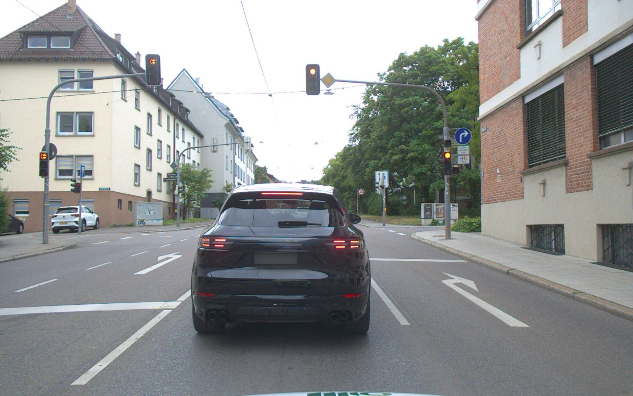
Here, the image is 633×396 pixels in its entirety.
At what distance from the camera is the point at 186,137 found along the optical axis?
59.8m

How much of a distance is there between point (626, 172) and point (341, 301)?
846 centimetres

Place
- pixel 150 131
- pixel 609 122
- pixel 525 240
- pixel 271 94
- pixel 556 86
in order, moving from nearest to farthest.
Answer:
pixel 609 122 → pixel 556 86 → pixel 525 240 → pixel 271 94 → pixel 150 131

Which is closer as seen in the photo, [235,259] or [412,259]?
[235,259]

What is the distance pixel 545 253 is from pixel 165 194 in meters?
42.2

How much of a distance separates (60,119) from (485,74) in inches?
1173

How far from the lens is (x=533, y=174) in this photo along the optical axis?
15.5m

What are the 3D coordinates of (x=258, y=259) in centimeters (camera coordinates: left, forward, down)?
(58, 494, 57)

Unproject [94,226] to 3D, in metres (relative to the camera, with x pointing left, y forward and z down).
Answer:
(14.70, 34.45, 1.93)

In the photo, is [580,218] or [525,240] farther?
[525,240]

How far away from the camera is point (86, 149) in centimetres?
3690

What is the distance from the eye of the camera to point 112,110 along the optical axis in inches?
1461

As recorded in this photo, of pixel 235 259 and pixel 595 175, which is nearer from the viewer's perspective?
pixel 235 259

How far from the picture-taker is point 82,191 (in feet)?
120

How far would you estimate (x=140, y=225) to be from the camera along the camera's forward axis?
1482 inches

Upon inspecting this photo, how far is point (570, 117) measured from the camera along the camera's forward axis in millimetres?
13351

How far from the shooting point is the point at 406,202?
54.0m

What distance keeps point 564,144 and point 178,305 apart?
10891mm

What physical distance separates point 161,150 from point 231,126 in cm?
2200

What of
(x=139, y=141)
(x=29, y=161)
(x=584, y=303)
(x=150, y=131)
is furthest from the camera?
(x=150, y=131)

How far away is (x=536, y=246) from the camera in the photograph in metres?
15.8

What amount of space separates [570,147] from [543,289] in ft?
17.7

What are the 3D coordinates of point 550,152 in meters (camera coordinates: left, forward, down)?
(-6.39, 14.86, -1.12)
